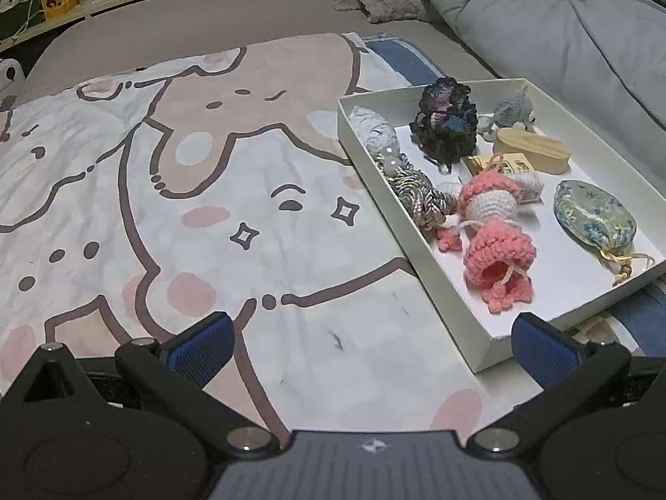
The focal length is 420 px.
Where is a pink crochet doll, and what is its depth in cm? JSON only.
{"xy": [500, 253], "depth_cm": 29.8}
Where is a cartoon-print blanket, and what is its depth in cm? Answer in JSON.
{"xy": [112, 209], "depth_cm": 38.4}
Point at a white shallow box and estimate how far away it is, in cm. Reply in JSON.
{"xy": [572, 283], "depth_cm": 33.9}
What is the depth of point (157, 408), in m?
0.07
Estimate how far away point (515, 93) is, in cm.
48.6
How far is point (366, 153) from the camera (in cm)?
38.2
